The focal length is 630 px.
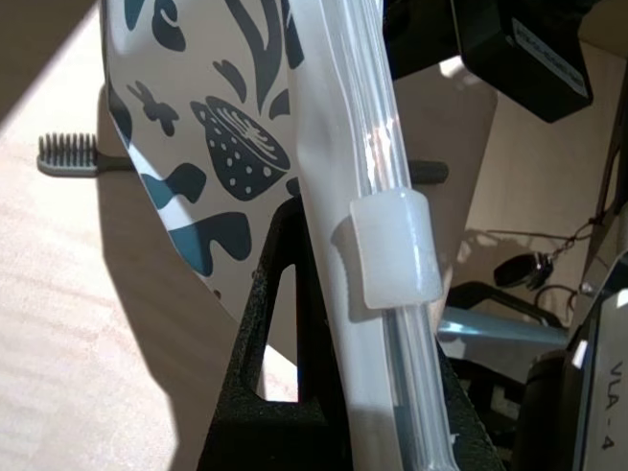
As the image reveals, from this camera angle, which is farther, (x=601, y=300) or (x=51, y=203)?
(x=601, y=300)

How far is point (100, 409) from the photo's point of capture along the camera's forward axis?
0.702 feet

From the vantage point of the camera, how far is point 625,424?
1.299 ft

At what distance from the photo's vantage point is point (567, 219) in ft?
4.196

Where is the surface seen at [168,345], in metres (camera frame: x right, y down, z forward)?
(-0.054, 0.041, 0.230)

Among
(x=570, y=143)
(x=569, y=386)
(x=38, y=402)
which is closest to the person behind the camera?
(x=38, y=402)

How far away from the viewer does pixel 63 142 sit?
25.3 centimetres

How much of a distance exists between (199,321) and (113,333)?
0.106 ft

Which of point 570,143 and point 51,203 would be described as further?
point 570,143

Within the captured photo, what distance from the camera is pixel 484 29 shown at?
0.193 meters

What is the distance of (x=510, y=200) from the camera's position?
1.274 m

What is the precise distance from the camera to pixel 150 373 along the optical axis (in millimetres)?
224

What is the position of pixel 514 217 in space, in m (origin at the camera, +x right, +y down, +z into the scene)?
(0.395, -0.037, 1.268)

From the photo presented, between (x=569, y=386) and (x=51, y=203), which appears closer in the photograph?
(x=51, y=203)

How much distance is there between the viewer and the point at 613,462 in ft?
1.281

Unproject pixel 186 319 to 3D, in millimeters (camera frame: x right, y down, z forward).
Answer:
(-49, 32, 236)

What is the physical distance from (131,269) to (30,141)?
2.76 inches

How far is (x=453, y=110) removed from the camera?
32.2 cm

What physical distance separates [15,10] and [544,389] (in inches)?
18.61

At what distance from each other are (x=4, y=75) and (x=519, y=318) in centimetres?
78.3

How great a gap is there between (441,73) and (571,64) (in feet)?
0.415

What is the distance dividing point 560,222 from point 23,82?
3.873 ft

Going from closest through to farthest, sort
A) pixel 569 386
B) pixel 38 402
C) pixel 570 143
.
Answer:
pixel 38 402
pixel 569 386
pixel 570 143
